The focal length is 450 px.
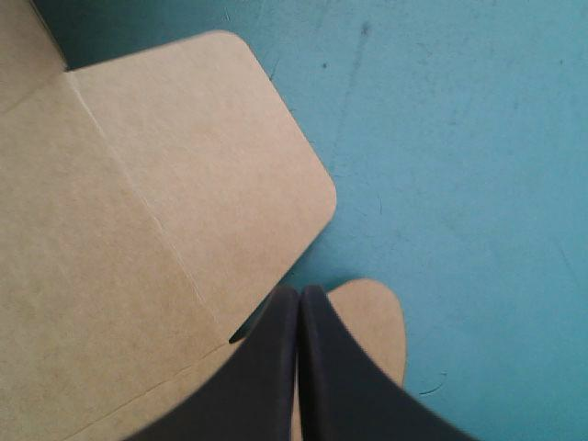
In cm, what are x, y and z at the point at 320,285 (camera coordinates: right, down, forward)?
(1.7, 5.4, 28.6)

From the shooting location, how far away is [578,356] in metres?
0.280

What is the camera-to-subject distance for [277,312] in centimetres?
10.1

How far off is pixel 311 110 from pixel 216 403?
251 mm

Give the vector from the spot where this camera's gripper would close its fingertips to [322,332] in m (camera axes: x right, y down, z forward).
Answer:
(0.005, -0.005, -0.029)

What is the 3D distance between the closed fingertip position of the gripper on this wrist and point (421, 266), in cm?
18.4

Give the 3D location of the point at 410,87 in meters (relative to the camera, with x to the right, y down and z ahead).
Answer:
(0.078, -0.074, 0.303)

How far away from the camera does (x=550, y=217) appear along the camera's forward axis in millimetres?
292

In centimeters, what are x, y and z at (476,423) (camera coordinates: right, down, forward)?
(11.0, 13.5, 27.5)

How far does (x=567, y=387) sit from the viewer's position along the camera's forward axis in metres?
0.278

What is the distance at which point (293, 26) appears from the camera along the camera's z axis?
30.9 cm

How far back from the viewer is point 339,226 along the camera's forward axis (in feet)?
0.955

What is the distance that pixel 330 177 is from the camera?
0.304m

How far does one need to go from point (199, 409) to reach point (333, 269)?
8.85 inches

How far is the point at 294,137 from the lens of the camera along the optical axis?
30.3 centimetres

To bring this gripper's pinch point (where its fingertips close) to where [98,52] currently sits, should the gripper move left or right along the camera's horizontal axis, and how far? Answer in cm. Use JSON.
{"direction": "left", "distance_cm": 13.0}

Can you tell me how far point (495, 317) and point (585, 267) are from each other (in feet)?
0.216

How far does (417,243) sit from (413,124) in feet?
0.258

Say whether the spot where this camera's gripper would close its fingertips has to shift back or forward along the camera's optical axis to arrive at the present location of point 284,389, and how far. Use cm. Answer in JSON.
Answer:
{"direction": "back", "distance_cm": 4.9}

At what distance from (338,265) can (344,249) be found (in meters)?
0.011

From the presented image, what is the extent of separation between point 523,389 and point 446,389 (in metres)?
0.046

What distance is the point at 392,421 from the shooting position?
6.4 centimetres
